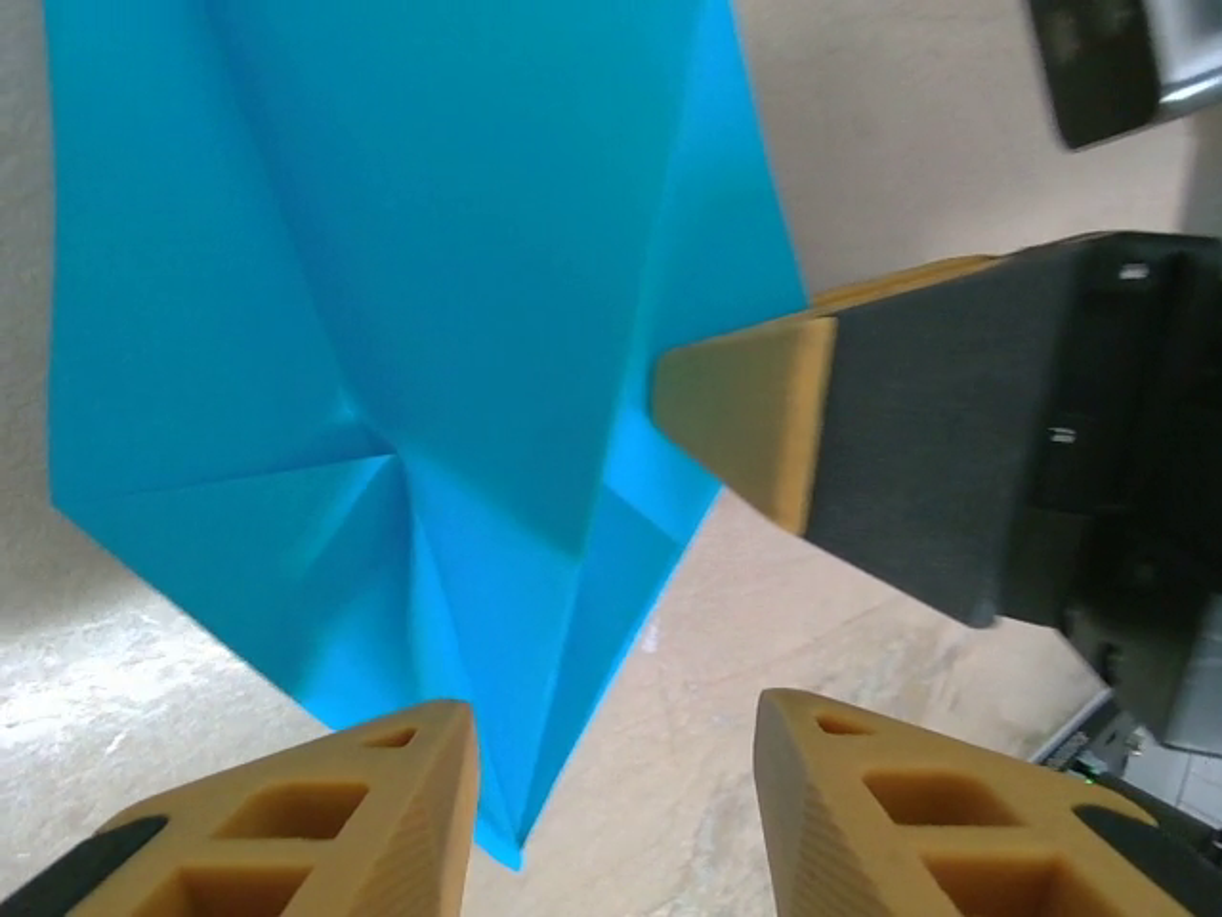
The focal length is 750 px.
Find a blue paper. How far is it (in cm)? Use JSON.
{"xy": [287, 256], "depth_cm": 10.8}
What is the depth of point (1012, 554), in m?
0.12
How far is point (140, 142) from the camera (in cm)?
9.5
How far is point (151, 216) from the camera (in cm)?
9.8
